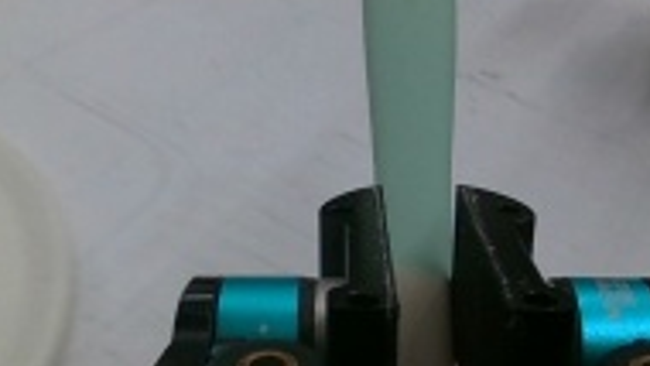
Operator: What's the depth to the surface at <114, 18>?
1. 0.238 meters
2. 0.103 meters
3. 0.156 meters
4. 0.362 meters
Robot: 4.
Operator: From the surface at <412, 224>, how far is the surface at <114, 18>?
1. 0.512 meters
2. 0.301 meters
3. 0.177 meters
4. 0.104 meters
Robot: 2.
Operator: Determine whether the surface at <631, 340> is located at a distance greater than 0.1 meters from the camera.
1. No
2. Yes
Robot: 1.
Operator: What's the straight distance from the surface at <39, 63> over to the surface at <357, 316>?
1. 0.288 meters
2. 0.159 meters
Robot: 1.
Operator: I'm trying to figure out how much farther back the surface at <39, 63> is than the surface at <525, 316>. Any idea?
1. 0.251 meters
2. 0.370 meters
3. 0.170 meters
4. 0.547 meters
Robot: 1.
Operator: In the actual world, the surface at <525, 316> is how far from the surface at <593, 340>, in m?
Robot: 0.008 meters.
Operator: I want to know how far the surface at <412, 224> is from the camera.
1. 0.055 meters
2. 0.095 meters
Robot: 2.
